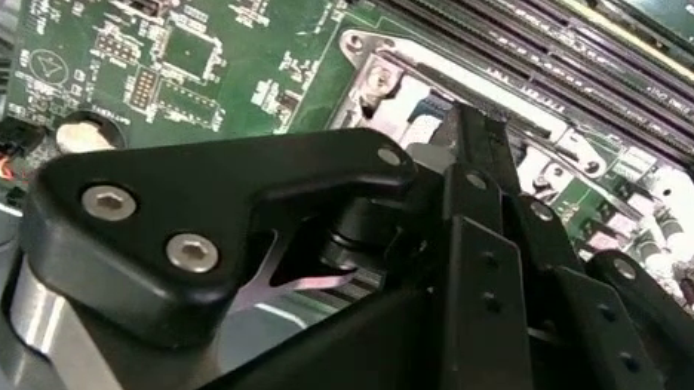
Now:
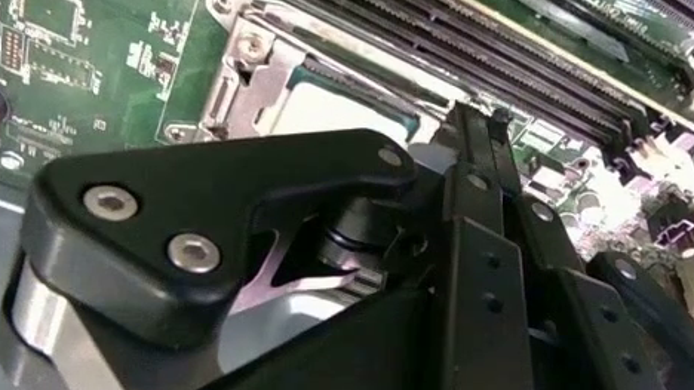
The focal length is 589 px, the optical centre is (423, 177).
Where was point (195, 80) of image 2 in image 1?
[313, 116]
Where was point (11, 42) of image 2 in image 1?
[144, 82]
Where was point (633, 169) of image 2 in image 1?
out of view
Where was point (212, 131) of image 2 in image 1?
hidden
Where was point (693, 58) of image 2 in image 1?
out of view
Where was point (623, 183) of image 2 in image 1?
out of view
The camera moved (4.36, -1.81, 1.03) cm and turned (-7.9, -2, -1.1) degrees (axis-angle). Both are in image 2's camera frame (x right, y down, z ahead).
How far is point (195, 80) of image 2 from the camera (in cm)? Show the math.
In image 1: (313, 116)
Lens distortion: small
Corrected for the turn = (313, 116) rotated by (7.9, 2, 1.1) degrees = (334, 31)
Parallax in x = 334 - 195 = 139 px
Pixels from centre = 334 - 423 = -89 px
Depth = (focal length · move right - pixels from centre · move ahead) / parallax = (589 · 4.36 - (-89) · 1.03) / 139 = (2568.04 - (-91.67)) / 139 = 2659.71 / 139 = 19.1 cm
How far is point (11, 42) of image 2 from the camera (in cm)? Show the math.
In image 1: (144, 82)
Lens distortion: small
Corrected for the turn = (144, 82) rotated by (7.9, 2, 1.1) degrees = (163, -7)
Parallax in x = 163 - 11 = 152 px
Pixels from centre = 163 - 423 = -260 px
Depth = (focal length · move right - pixels from centre · move ahead) / parallax = (589 · 4.36 - (-260) · 1.03) / 152 = (2568.04 - (-267.8)) / 152 = 2835.84 / 152 = 18.7 cm
